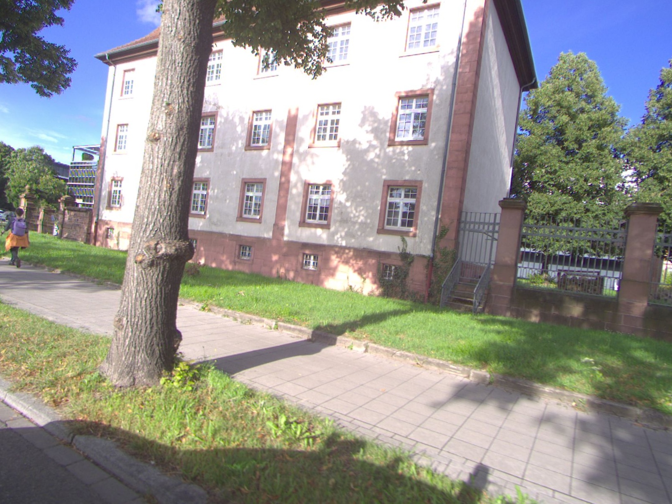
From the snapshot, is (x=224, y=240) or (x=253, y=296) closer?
(x=253, y=296)

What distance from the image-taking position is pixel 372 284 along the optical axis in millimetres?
16029

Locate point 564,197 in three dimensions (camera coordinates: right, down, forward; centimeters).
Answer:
(1474, -341, 2710)

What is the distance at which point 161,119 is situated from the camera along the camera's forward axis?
353cm

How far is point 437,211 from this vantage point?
15.1 meters

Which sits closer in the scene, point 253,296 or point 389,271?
point 253,296

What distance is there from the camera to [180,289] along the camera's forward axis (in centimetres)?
384

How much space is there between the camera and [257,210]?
19550 mm

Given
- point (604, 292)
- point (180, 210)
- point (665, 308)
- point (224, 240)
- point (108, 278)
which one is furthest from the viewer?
point (224, 240)

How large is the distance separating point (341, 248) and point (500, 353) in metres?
11.0

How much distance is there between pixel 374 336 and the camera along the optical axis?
6.79 meters

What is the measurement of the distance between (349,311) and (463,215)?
8.31 m

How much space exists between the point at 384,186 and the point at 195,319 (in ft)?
34.7

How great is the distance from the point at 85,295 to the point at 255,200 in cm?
1172

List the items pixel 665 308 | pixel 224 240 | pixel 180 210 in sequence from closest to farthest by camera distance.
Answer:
pixel 180 210
pixel 665 308
pixel 224 240

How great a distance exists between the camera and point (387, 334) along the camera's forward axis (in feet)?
22.9

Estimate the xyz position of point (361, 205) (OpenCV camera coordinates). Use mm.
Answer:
(1008, -1799, 16628)

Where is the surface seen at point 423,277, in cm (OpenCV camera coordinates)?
(317, 88, 1509)

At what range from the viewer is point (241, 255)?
1984cm

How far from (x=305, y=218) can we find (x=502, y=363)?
13107mm

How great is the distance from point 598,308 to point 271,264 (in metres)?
12.4

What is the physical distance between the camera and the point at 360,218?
16.6 metres

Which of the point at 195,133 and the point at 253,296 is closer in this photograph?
the point at 195,133
